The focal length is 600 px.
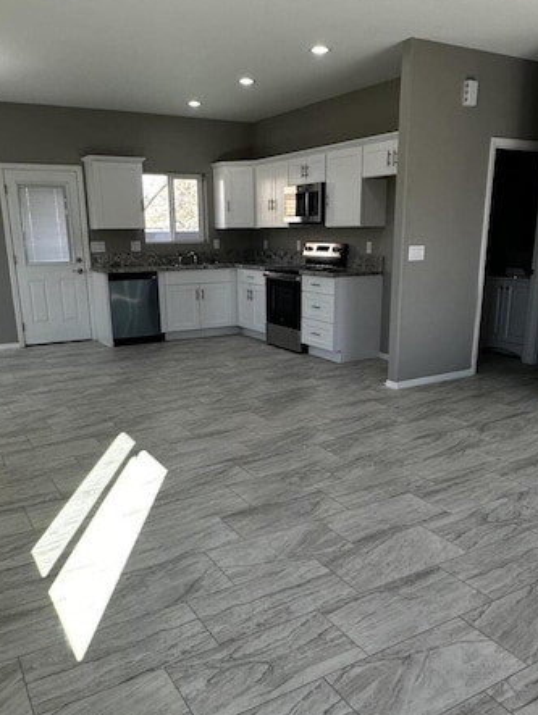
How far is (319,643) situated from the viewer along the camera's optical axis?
6.83 ft

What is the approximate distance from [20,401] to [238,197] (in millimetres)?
4039

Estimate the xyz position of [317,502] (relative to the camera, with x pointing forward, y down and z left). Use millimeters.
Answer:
(3192, 807, -265)

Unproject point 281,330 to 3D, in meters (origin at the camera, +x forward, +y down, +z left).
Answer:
(7.03, -0.28, -0.15)

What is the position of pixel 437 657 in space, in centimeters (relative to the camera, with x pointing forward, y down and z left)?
(199, 106, -59)

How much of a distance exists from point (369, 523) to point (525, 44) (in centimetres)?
417

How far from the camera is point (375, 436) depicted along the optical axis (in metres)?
4.16

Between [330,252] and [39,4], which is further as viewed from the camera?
[330,252]

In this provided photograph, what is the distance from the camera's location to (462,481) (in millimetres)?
3420

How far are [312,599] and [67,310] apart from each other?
6177 mm

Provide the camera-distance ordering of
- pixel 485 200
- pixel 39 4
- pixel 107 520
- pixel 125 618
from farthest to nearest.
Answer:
pixel 485 200 > pixel 39 4 > pixel 107 520 > pixel 125 618

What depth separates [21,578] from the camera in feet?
8.31

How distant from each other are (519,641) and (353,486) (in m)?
1.40

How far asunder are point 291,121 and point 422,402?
14.4 feet

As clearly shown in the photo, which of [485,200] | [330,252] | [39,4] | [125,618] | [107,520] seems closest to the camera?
[125,618]

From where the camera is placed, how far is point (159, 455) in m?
3.91

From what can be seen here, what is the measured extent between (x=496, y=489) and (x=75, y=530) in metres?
2.30

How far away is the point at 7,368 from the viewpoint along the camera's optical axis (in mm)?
6393

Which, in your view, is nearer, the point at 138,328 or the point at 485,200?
the point at 485,200

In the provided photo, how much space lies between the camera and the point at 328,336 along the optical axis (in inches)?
246

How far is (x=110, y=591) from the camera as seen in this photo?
2426mm

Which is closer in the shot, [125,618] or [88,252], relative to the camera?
[125,618]

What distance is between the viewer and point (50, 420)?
185 inches
